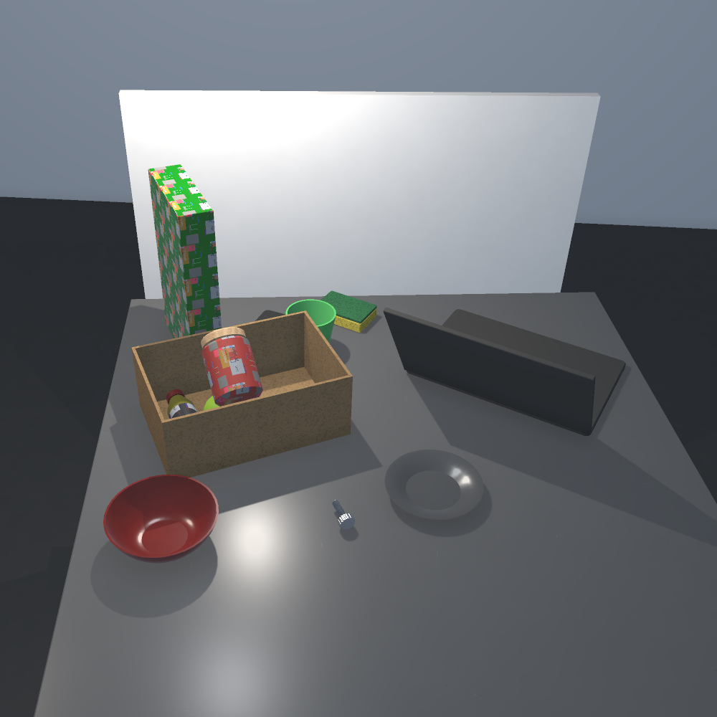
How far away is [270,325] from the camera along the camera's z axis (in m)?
1.467

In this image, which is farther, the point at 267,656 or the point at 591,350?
the point at 591,350

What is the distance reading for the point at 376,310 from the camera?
5.514ft

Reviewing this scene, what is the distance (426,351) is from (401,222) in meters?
0.562

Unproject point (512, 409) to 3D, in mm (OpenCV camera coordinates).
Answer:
(263, 88, 1475)

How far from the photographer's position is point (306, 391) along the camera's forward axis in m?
1.320

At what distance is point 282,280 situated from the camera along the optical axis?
1972mm

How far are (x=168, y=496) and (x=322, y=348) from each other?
356 mm

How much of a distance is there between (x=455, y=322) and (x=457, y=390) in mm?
202

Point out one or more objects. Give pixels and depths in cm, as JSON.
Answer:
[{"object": "box", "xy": [185, 252], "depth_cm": 137.0}, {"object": "bowl", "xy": [160, 518], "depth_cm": 124.4}]

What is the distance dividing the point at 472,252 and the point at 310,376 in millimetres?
625

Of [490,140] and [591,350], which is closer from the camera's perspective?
[591,350]

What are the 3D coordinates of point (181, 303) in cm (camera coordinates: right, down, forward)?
(-30.2, -9.3, 146.6)

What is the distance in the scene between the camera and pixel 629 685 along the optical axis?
105.6 centimetres

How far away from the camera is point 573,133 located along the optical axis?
181.9cm

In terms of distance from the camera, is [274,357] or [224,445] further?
[274,357]

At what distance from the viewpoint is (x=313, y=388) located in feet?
4.339

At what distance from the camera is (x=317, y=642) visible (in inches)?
42.94
